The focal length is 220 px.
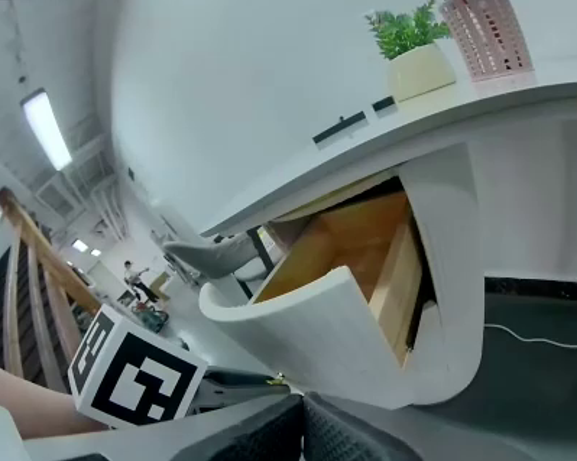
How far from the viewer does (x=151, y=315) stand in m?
2.94

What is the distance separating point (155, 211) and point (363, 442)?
3.67 meters

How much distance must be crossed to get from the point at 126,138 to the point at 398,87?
8.816 feet

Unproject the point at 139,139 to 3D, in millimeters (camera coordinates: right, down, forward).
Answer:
(-1406, -927, 1897)

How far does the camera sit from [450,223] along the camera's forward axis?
0.26 meters

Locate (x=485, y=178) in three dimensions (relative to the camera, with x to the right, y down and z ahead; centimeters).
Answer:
(56.3, -18.3, 51.4)

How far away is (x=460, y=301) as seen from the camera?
30.7 centimetres

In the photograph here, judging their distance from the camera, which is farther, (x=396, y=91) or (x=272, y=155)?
(x=272, y=155)

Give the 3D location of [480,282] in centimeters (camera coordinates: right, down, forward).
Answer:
(38.0, 8.3, 33.5)

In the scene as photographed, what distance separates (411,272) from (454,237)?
0.09 metres

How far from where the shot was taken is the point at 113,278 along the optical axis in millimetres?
3925

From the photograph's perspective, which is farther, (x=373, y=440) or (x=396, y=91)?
(x=396, y=91)

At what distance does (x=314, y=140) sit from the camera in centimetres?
47.8

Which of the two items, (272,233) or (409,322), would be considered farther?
(272,233)

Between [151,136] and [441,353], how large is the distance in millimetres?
2293

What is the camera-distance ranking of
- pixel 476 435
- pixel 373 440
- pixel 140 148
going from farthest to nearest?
pixel 140 148 > pixel 476 435 > pixel 373 440

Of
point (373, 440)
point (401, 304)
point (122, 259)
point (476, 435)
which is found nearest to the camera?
point (373, 440)

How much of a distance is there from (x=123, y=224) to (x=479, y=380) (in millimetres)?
5777

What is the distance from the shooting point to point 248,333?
0.15 m

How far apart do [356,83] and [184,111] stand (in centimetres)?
107.1

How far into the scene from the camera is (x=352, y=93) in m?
0.66

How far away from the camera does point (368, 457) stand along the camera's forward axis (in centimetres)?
4.5

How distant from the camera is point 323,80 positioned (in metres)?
0.69
